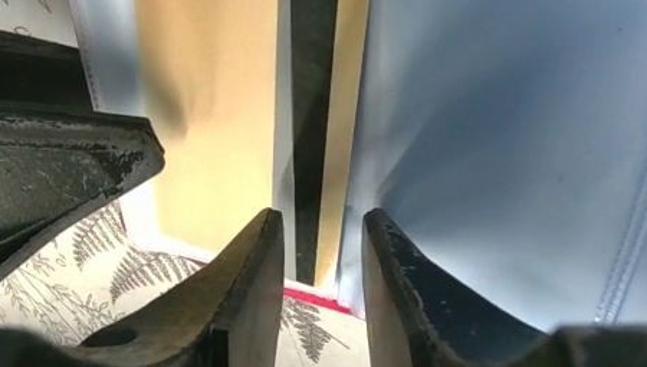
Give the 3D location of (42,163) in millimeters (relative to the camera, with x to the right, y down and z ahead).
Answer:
(-60, -4, 133)

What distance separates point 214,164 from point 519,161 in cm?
7.6

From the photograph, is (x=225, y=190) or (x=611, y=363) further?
(x=225, y=190)

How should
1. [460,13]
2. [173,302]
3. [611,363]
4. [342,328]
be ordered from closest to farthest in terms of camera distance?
[611,363] < [173,302] < [460,13] < [342,328]

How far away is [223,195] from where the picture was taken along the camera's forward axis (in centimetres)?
16.4

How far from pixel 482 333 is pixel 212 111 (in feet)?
0.307

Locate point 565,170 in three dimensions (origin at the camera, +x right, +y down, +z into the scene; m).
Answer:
(0.046, -0.003, 0.118)

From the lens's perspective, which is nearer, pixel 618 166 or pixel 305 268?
pixel 618 166

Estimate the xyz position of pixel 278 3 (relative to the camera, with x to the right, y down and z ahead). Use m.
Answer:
(-0.009, -0.037, 0.127)

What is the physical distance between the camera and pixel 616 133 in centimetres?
11.0

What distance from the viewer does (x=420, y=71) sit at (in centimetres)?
12.3

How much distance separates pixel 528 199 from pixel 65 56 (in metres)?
0.111

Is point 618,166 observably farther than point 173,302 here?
Yes

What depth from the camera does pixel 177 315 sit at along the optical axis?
0.085m

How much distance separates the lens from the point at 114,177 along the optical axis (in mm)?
143

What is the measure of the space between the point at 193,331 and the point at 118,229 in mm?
144

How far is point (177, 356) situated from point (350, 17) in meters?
0.081

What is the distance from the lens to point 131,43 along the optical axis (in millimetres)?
148

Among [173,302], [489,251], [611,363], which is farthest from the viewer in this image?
[489,251]

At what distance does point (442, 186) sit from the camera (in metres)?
0.133

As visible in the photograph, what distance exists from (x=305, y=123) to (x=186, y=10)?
37mm

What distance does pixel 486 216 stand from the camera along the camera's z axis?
0.131 meters

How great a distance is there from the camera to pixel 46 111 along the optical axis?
129 millimetres
